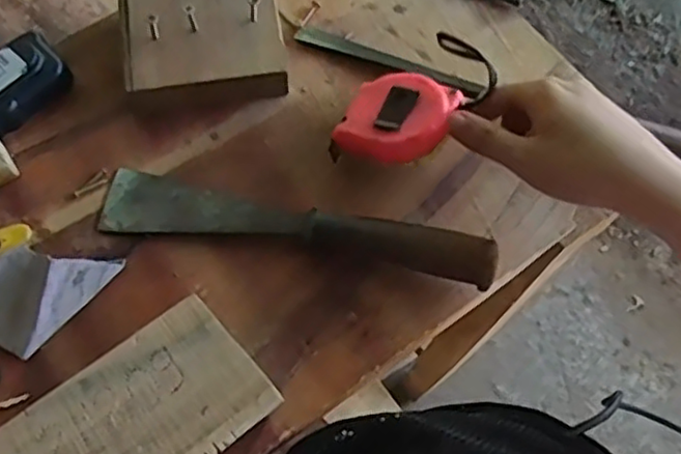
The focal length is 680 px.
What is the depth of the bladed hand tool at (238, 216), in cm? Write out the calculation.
Edges: (103, 198), (498, 260)
Physical span parallel to the image plane ≈ 24.9 cm
Apparent span = √((498 - 103)² + (260 - 198)²) = 400 px
Depth = focal length × physical span / apparent span = 680 × 24.9 / 400 = 42.3 cm
